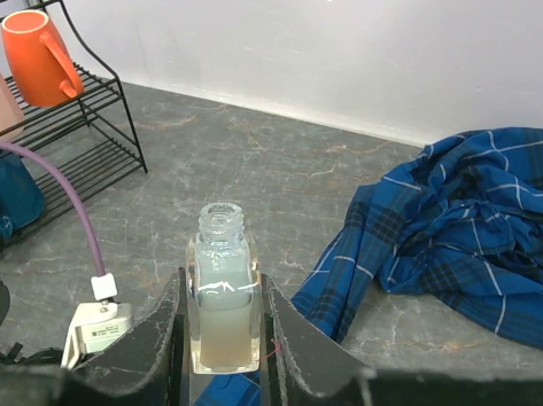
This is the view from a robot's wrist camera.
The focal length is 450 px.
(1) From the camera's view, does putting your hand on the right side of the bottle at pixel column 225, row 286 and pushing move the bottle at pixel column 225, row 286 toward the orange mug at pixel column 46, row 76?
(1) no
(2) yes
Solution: 2
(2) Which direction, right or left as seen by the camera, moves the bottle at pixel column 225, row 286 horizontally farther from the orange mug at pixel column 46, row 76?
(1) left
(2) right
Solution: 2
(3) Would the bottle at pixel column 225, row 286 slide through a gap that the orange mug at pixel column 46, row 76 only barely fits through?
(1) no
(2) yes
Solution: 2
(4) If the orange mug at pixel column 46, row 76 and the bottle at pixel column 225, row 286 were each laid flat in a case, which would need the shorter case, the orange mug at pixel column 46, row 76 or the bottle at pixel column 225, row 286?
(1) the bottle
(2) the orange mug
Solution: 1
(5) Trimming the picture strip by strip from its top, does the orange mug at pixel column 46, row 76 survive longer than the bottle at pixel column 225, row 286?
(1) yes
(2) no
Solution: 2
